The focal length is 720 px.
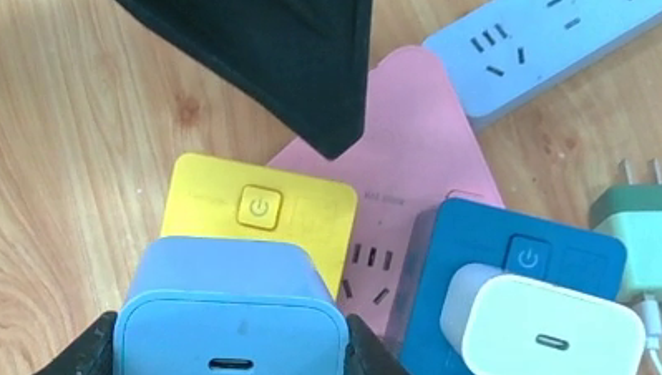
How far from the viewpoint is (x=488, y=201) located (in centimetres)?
28.7

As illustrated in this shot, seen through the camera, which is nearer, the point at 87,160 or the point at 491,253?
the point at 491,253

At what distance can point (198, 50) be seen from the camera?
165 millimetres

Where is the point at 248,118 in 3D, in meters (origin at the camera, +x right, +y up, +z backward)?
(-0.040, 0.032, -0.337)

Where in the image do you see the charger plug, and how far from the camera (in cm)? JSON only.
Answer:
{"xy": [231, 362], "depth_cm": 12.5}

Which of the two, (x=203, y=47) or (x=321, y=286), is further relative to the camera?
(x=203, y=47)

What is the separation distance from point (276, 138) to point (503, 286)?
17.4 cm

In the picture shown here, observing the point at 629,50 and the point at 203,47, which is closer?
the point at 203,47

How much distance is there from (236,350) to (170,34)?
7.5cm

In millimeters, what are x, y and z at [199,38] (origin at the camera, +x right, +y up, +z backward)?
(-30, 34, -165)

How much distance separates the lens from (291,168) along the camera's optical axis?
287 millimetres

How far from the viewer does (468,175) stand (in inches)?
11.38

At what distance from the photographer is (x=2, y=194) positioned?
1.044 feet

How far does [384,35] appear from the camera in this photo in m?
0.35

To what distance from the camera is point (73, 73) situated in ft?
1.11

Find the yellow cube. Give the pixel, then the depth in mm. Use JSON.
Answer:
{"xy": [261, 213], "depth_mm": 220}

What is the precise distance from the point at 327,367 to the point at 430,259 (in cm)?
10.2

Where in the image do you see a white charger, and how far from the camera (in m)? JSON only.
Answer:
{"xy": [541, 337], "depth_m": 0.181}

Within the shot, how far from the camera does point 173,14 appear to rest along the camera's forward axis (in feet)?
0.53

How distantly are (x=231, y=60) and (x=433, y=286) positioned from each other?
0.10m
